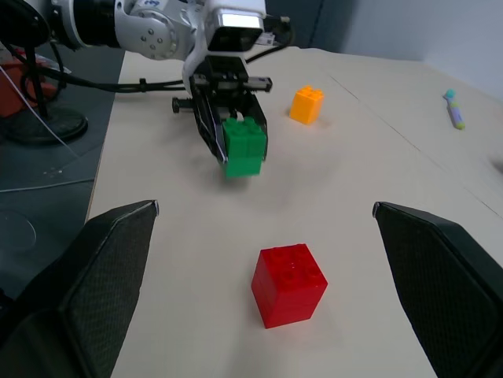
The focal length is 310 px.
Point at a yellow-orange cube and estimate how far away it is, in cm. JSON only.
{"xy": [307, 104], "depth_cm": 40.8}
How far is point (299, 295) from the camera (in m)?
0.173
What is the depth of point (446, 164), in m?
0.397
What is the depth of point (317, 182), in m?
0.317
